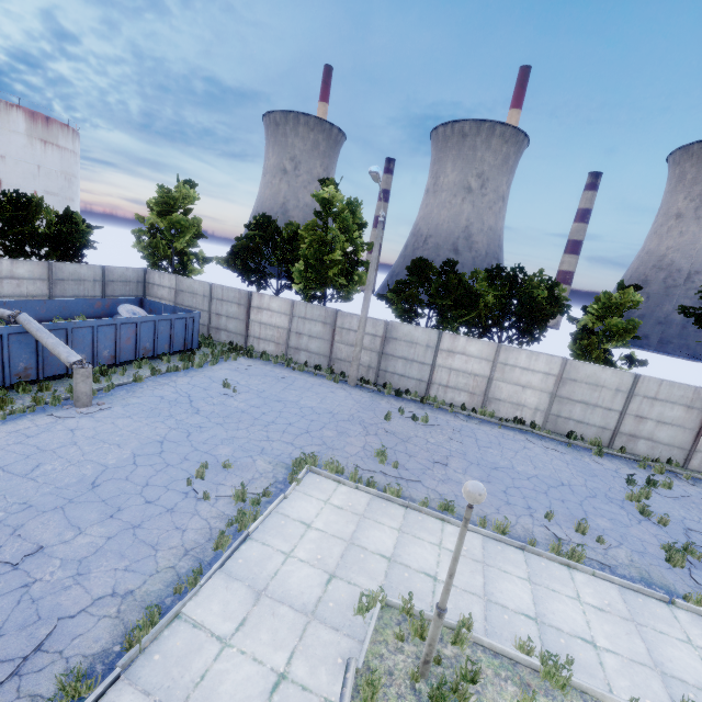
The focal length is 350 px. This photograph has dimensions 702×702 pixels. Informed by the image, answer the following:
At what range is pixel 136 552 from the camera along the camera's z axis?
6.87 meters

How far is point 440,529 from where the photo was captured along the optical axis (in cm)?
902

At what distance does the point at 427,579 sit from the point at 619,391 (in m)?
13.9

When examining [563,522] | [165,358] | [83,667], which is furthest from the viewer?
[165,358]

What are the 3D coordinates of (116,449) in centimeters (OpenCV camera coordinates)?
(-666, 279, 998)

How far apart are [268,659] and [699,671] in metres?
7.83

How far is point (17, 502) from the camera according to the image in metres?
7.54

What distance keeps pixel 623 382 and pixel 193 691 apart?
1842 cm

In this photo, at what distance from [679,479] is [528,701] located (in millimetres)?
14105

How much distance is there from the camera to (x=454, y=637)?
6090 mm

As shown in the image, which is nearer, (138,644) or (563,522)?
(138,644)

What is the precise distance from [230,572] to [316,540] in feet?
6.32

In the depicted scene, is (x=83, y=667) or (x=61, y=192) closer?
(x=83, y=667)

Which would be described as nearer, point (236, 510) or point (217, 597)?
point (217, 597)

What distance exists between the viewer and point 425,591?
712 centimetres

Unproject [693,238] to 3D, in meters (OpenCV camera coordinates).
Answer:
(71.66, -23.50, 73.38)

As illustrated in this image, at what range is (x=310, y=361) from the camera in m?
21.0

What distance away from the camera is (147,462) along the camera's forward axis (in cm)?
963

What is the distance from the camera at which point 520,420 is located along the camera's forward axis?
690 inches

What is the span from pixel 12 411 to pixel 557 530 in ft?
54.0

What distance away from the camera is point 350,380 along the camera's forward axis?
18797 millimetres

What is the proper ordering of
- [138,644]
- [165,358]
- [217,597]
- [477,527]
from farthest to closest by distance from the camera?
1. [165,358]
2. [477,527]
3. [217,597]
4. [138,644]

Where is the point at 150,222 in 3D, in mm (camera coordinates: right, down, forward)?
(-14543, -9363, 25500)
